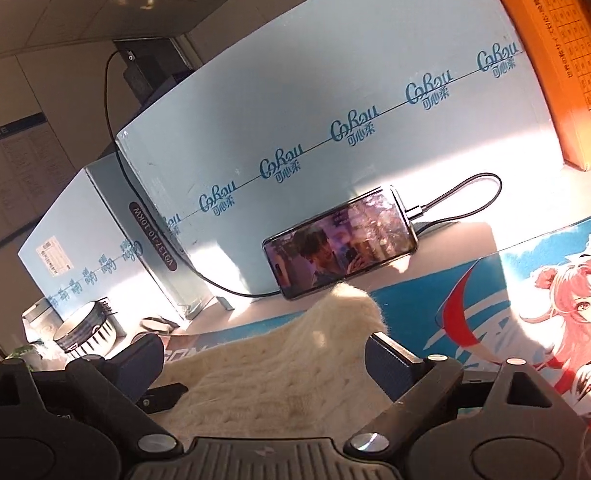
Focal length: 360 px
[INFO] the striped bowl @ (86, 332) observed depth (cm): 54.0
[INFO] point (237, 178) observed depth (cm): 39.5
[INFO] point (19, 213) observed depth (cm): 181.2
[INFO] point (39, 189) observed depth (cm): 197.3
